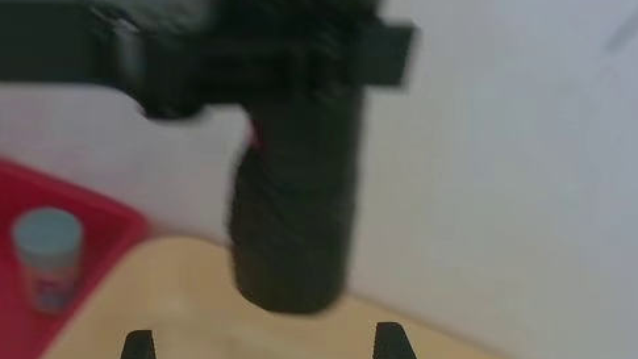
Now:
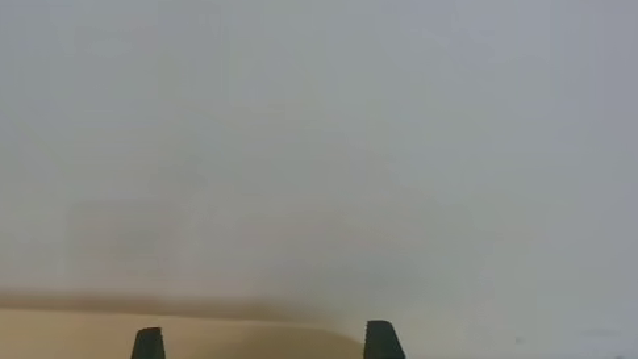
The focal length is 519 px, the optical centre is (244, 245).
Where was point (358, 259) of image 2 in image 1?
[563, 329]
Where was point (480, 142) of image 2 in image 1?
out of view
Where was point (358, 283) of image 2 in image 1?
[553, 349]
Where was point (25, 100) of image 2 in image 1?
[415, 156]
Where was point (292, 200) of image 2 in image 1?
[540, 268]
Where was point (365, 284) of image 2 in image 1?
[558, 352]
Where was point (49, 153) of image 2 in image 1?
[404, 190]
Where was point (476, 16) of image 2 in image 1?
out of view
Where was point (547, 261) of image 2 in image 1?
out of view
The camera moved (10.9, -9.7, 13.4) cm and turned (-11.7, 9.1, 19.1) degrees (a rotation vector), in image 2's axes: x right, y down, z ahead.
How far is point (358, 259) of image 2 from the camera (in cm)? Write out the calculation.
Match in image 1: (563, 329)
Lens distortion: small
With the camera's turn undone = (563, 329) rotated by (11.7, -9.1, -19.1) degrees = (454, 134)
Disparity in y = 134 - 259 = -125 px
Pixels from centre = 134 - 245 = -111 px
Depth = (focal length × move down - pixels from centre × move ahead) / disparity = (519 × (-9.7) - (-111) × 13.4) / (-125) = (-5034.3 - (-1487.4)) / (-125) = -3546.9 / (-125) = 28.4 cm
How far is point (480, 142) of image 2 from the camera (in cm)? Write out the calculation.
Match in image 1: out of view, so can't triangulate
Depth by eye ≈ 21.0 cm
